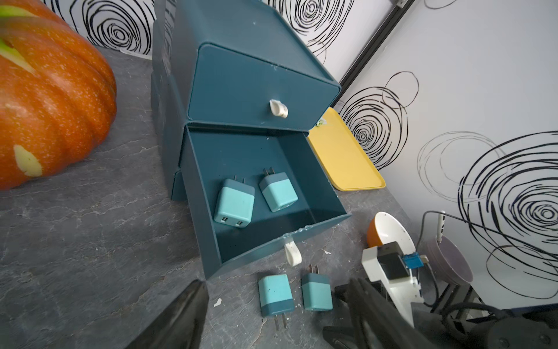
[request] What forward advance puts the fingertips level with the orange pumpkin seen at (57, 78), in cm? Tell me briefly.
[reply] Close to 15.0 centimetres.
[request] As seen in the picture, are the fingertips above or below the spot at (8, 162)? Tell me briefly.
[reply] The fingertips appear below the spot at (8, 162) in the picture.
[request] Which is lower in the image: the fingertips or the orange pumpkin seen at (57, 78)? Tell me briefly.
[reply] The fingertips are lower in the image.
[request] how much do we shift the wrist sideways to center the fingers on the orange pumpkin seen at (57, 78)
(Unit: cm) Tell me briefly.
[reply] 21.6 centimetres to the left, approximately.
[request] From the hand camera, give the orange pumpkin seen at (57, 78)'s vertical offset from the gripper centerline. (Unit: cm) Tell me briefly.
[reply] Offset is 8.3 centimetres up.
